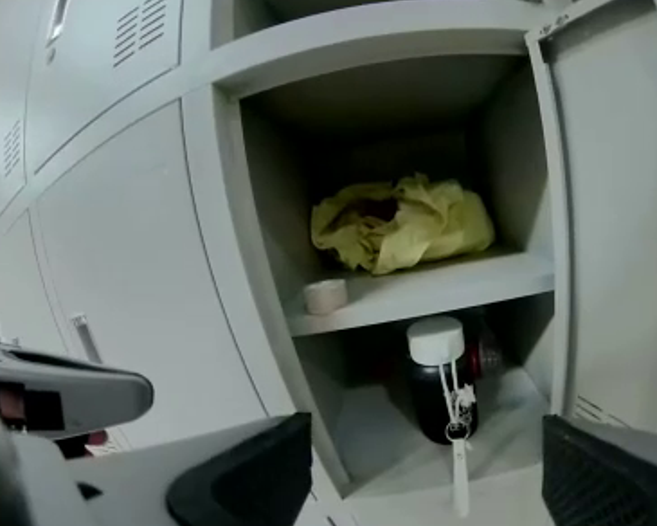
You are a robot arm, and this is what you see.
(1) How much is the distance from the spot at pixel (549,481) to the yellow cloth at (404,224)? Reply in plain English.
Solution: It's about 0.311 metres.
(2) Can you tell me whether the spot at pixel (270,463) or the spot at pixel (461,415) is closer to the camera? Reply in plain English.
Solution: It's the spot at pixel (270,463).
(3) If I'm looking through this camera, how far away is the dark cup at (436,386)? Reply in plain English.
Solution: The depth is 0.262 metres.
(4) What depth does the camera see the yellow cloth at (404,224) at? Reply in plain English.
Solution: It's about 0.335 metres away.
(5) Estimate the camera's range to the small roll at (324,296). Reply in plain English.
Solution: It's about 0.268 metres away.
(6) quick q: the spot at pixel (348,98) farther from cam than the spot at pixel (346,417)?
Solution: No
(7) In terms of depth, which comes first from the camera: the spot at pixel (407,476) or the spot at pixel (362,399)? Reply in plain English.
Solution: The spot at pixel (407,476) sits closer.
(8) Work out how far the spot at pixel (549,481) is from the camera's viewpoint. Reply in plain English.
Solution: Roughly 0.051 metres.
